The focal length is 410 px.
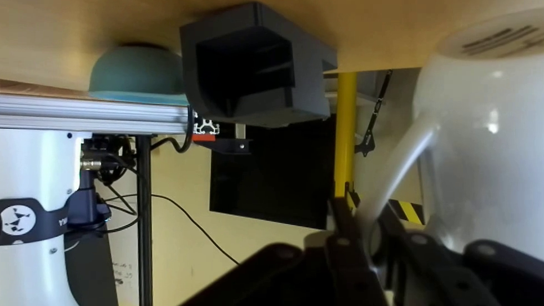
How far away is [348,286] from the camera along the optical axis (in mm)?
95

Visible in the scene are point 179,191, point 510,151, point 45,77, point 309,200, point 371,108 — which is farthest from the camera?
point 179,191

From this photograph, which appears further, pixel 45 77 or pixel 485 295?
pixel 45 77

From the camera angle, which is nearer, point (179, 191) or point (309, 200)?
point (309, 200)

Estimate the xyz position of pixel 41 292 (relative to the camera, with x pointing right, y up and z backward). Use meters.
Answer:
(-0.284, -0.173, -0.506)

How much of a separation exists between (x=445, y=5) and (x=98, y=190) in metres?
0.875

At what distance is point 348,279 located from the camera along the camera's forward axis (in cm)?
9.8

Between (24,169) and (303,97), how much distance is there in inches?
16.75

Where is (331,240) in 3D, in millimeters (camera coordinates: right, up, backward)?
(19, -28, -126)

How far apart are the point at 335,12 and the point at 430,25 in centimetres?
5.4

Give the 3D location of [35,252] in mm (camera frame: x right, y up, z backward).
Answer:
(-287, -121, -501)

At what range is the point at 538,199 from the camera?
0.479ft

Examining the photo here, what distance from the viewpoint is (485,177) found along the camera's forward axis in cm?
15.5

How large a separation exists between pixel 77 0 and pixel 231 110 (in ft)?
0.268

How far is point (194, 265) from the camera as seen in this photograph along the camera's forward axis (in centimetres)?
214.1

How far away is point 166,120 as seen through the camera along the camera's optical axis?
22.72 inches

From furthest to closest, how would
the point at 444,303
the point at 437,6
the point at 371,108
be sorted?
the point at 371,108 > the point at 437,6 > the point at 444,303

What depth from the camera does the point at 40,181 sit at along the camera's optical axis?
1.661 feet

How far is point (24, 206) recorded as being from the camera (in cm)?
49.0

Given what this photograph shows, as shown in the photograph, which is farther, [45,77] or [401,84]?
[401,84]

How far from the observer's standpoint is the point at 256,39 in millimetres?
194

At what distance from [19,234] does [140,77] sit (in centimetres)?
35.7

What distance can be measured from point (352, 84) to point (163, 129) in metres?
0.922
